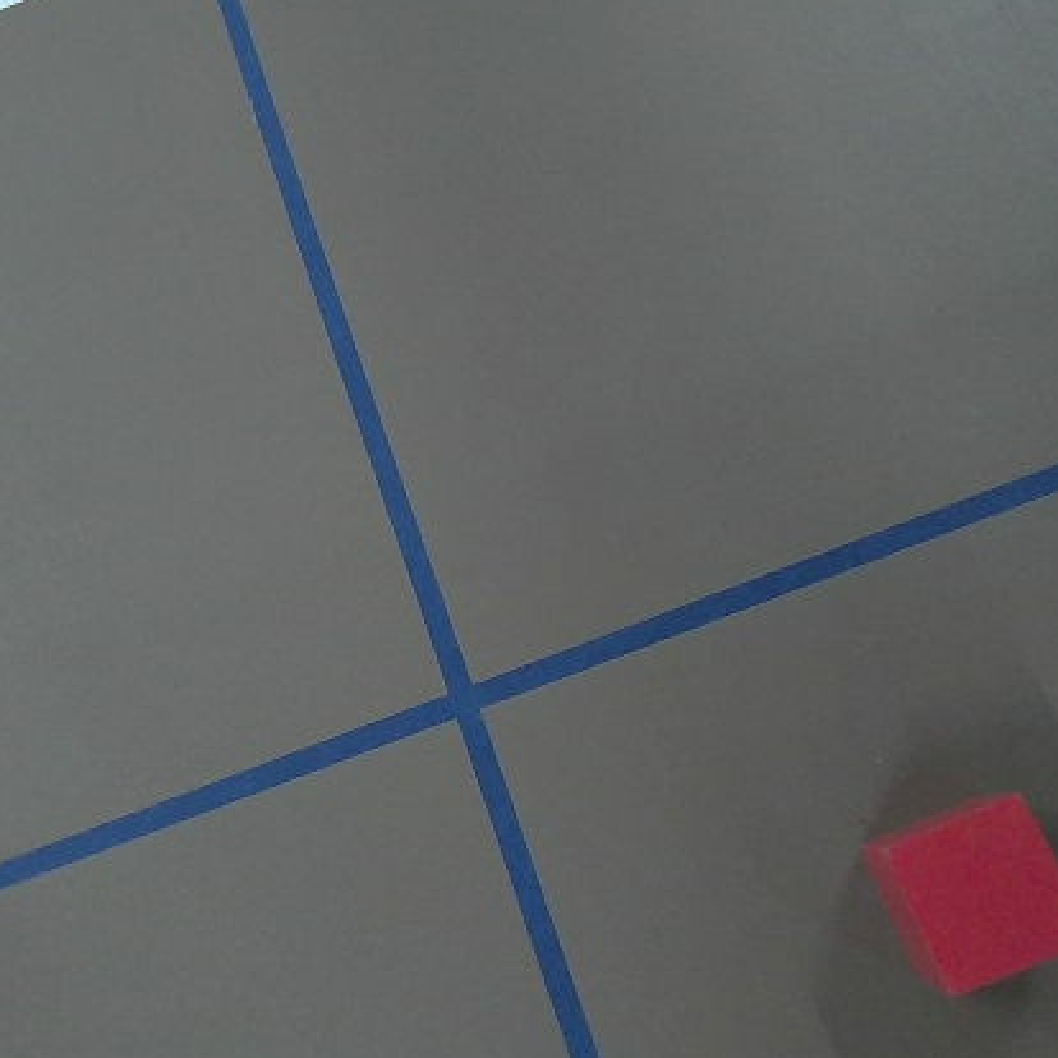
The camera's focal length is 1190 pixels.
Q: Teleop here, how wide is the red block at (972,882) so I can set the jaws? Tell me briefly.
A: 5.4 cm or so.
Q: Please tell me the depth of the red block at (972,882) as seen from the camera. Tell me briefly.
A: Around 38.1 cm.
